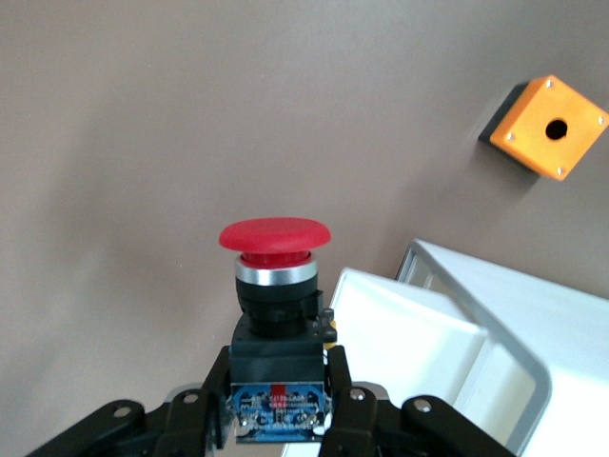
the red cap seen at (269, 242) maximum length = 1.5 inches
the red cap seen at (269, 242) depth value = 4.8 inches
